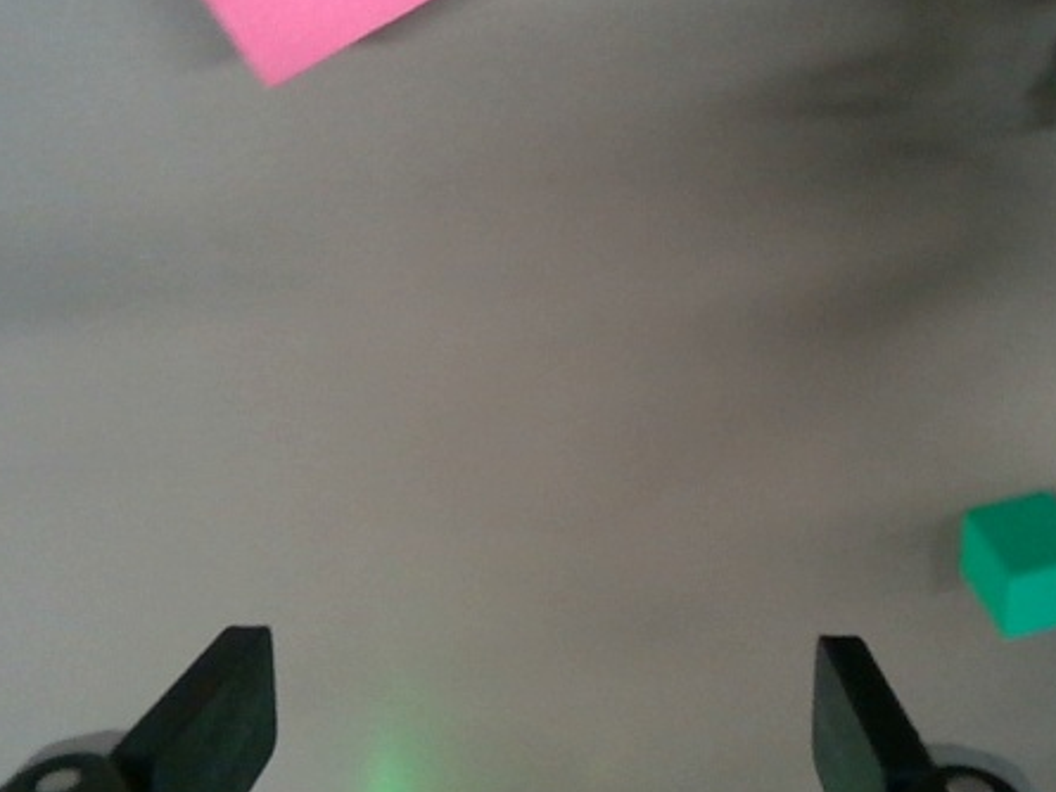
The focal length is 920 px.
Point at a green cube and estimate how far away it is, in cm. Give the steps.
Pixel: (1031, 565)
Endpoints: (1014, 498), (1046, 629)
Size in pixels = √((1046 − 1014)² + (629 − 498)²) = 135 px
True size ≈ 7.0 cm
Distance = focal length × true size ÷ size in pixels = 920 × 7.0 ÷ 135 = 47.7 cm
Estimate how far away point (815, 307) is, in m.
0.41
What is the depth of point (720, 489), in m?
0.47
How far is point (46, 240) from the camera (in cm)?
34.3
